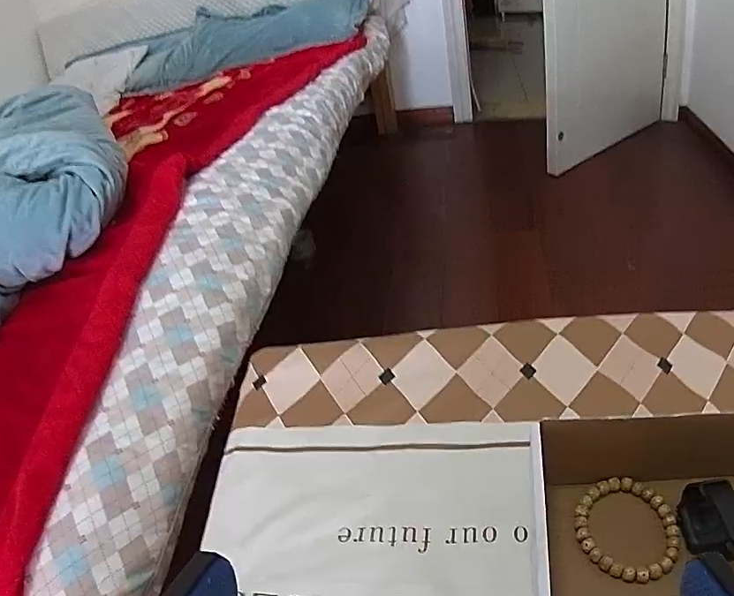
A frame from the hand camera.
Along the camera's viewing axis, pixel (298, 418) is 45cm out.
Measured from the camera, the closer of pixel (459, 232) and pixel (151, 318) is pixel (151, 318).
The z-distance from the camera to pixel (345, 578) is 32cm.
